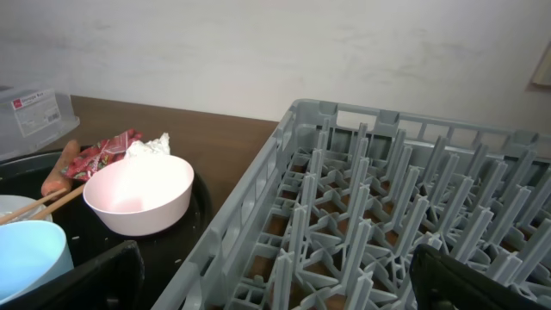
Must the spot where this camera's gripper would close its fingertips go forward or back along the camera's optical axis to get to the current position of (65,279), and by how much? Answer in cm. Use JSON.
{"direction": "back", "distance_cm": 2.9}

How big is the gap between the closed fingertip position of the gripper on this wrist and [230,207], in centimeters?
13.0

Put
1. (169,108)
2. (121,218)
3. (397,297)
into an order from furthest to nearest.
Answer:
(169,108)
(121,218)
(397,297)

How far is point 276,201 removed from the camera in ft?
1.202

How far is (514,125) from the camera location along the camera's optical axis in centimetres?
54.2

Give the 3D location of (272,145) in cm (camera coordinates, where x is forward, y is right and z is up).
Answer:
(31.6, -0.1, 0.9)

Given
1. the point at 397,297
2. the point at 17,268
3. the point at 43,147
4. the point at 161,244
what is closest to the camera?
the point at 17,268

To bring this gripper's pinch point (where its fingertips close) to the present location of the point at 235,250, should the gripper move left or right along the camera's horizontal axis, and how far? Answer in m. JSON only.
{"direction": "left", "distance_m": 0.032}

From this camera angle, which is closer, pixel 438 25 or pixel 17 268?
pixel 17 268

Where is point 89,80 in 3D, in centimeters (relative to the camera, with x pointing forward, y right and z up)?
(69.0, -45.6, 18.3)

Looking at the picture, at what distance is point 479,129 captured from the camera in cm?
41.8

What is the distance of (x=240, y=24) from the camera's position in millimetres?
559

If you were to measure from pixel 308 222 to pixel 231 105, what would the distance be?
1.337 feet

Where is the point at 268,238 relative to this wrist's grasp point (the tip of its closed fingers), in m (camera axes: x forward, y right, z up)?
(0.216, -0.005, -0.059)

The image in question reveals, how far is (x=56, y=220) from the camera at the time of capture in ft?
1.080

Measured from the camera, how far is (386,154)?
18.29 inches

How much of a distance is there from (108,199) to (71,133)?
0.289m

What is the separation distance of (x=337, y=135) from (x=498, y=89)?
328 millimetres

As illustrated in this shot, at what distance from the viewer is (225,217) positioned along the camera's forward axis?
8.32 inches

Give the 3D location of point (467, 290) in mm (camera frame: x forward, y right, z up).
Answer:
(67, 48, -33)

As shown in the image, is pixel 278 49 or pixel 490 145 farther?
pixel 278 49

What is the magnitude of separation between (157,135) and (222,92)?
17.6cm

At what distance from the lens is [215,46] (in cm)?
58.8

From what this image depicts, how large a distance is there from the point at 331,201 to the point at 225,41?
1.320ft

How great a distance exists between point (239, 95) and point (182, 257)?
16.33 inches

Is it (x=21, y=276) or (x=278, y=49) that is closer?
(x=21, y=276)

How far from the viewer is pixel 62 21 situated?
0.631m
